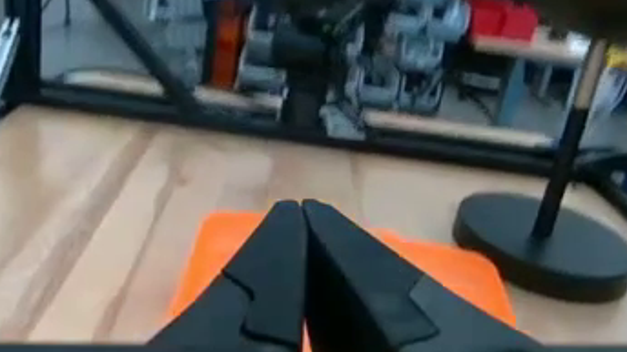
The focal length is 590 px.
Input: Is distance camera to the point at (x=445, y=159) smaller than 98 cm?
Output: Yep.
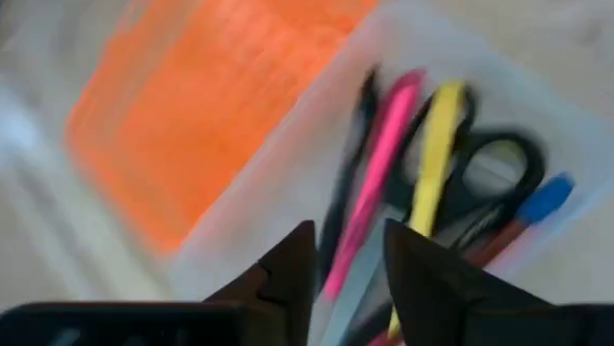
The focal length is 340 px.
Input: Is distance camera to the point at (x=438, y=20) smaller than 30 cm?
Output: Yep.
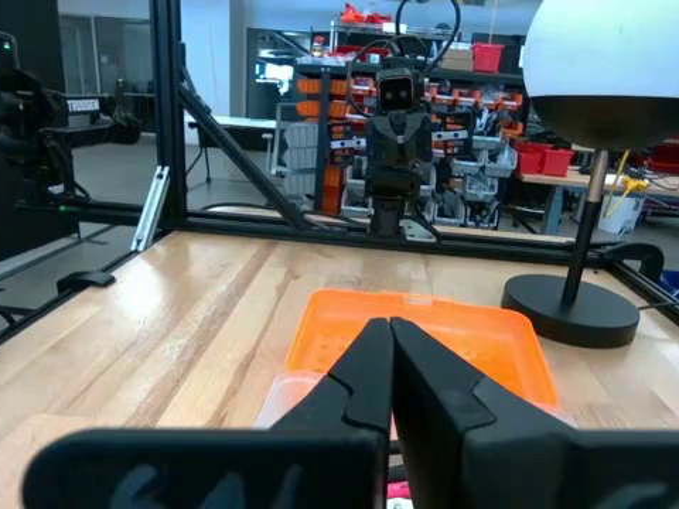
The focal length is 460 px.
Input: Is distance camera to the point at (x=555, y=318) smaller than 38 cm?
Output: Nope.
